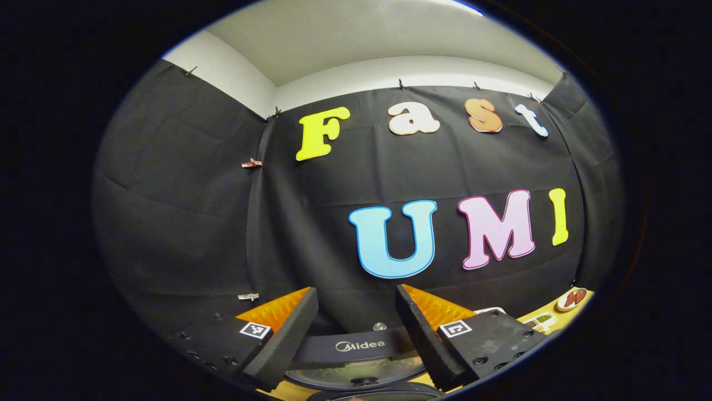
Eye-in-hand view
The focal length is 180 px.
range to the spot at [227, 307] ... 45.4 centimeters
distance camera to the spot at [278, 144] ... 87.6 centimeters
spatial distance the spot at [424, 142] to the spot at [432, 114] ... 20.1 centimeters
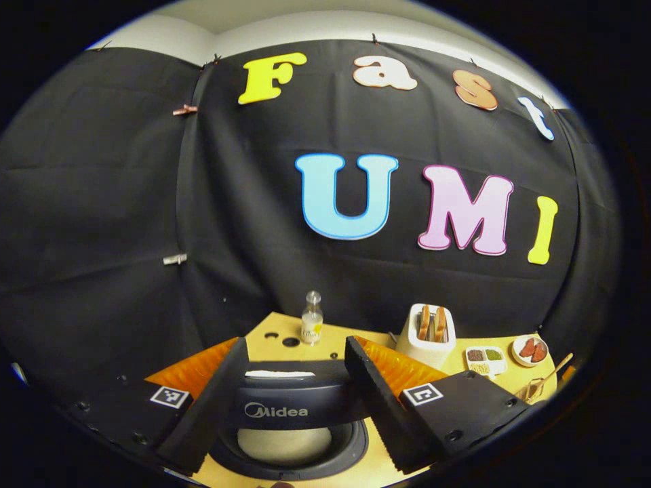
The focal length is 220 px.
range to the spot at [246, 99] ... 64.2 centimeters
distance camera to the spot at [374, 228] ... 66.2 centimeters
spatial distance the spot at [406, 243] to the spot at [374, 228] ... 11.6 centimeters
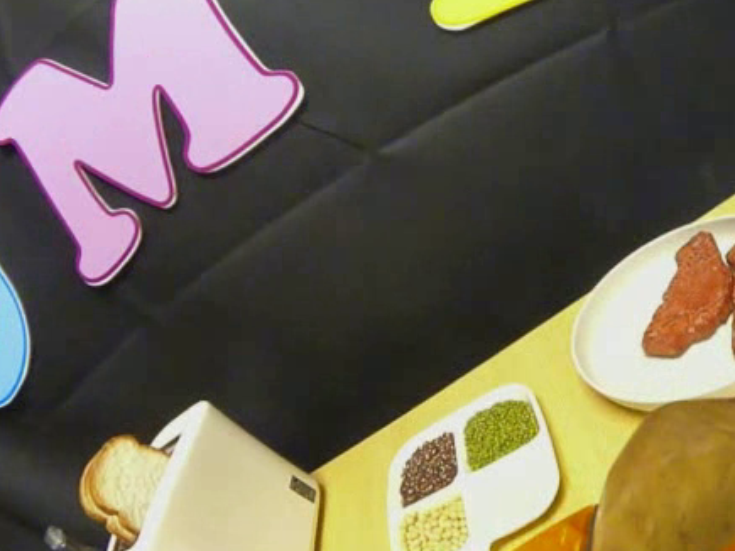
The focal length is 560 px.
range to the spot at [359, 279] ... 61.9 centimeters
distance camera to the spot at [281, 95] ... 56.3 centimeters
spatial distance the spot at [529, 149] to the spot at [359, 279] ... 25.3 centimeters
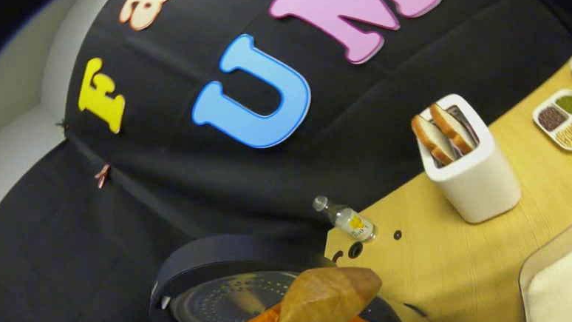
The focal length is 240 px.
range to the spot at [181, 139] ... 73.6 centimeters
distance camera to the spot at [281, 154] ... 70.4 centimeters
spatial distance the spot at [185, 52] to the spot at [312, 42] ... 36.0 centimeters
